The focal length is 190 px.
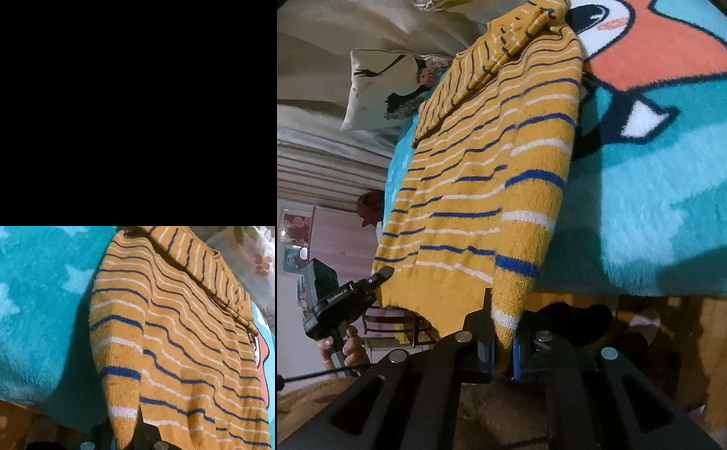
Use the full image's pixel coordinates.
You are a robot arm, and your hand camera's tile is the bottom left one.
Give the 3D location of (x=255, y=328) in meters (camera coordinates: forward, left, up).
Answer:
(0.414, -0.304, 0.035)

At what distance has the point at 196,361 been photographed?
9.68 inches

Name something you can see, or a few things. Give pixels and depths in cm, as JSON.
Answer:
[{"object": "sleeve", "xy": [187, 247], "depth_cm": 35.0}, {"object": "floral pillow", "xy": [269, 268], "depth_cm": 44.3}]

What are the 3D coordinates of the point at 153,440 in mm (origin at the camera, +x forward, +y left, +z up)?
(79, -9, -48)

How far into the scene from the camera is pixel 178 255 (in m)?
0.309

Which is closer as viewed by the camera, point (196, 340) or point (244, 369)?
point (196, 340)

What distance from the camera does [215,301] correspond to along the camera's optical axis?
14.09 inches

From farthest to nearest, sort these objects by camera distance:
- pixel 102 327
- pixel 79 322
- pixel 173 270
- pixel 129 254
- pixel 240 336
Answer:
pixel 240 336, pixel 173 270, pixel 129 254, pixel 79 322, pixel 102 327

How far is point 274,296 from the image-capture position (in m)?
0.515

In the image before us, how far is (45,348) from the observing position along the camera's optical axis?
144 millimetres

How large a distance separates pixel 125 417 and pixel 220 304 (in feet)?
1.118

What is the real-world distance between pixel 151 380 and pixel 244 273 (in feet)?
1.697

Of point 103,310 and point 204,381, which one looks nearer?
point 103,310

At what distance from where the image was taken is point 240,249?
0.444m

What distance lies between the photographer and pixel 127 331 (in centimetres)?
13.2

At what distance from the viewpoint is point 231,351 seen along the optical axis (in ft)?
1.067

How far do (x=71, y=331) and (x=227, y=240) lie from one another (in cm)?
51.1

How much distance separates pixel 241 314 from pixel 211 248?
0.784 feet
